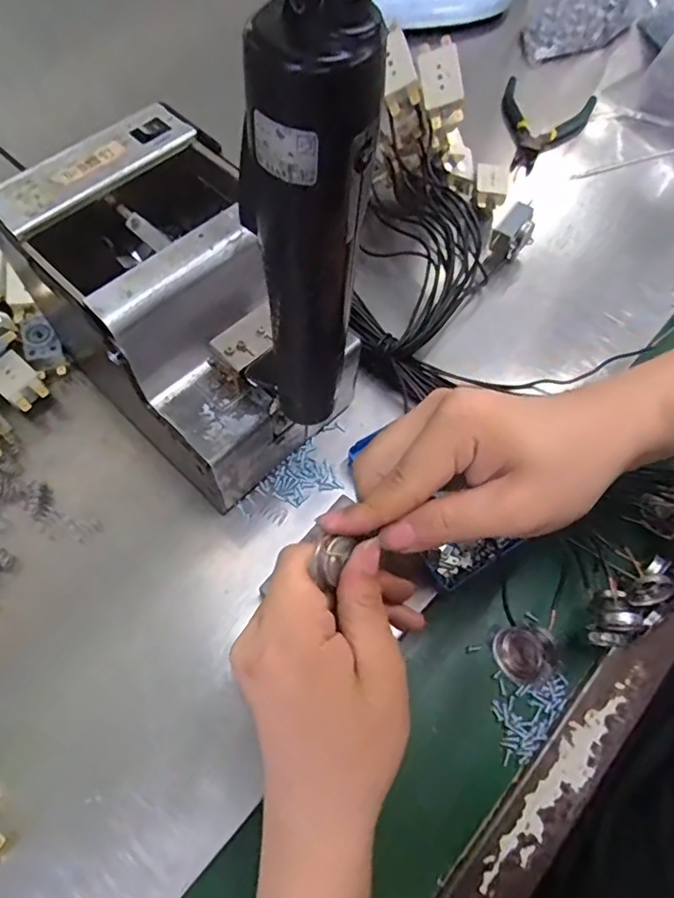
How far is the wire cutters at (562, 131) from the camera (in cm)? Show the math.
Edges: (513, 76), (513, 171)
Real span ≈ 9.4 cm
Span in the image = 171 - 76 = 95 px
Focal length ≈ 550 px
Distance = focal length × real span / span in the image = 550 × 9.4 / 95 = 54.4 cm
